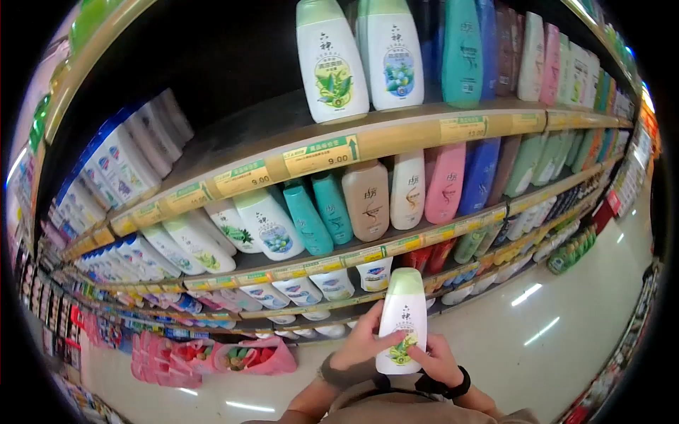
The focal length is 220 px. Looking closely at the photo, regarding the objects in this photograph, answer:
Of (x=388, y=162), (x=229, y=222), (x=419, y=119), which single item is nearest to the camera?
(x=419, y=119)

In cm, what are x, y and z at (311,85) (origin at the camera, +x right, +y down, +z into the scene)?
(-2.9, -14.0, 22.0)

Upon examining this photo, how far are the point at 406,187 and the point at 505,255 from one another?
840 millimetres

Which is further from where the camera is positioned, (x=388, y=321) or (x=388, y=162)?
(x=388, y=162)

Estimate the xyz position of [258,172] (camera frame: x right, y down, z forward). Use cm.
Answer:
(-9.8, -4.4, 25.3)

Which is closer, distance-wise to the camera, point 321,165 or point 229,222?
point 321,165

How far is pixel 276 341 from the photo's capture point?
0.97 meters

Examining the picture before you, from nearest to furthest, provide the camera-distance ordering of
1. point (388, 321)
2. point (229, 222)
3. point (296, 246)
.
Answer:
point (388, 321) → point (229, 222) → point (296, 246)

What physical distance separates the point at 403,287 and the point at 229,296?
0.55 m

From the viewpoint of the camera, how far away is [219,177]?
250mm

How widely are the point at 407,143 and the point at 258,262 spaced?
403 millimetres

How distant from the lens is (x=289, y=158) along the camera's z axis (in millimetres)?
249

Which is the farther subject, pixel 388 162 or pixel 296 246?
pixel 296 246

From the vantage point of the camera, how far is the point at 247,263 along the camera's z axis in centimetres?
47.4

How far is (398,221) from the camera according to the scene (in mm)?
442

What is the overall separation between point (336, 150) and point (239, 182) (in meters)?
0.13

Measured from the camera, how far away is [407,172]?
0.34 meters

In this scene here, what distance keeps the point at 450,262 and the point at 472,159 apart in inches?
18.48

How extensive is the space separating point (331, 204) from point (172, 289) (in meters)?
0.56

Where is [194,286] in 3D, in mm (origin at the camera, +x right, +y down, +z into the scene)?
(-398, 221, 479)

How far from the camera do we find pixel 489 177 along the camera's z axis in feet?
1.18

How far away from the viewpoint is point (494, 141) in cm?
30.1

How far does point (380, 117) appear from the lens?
0.26m
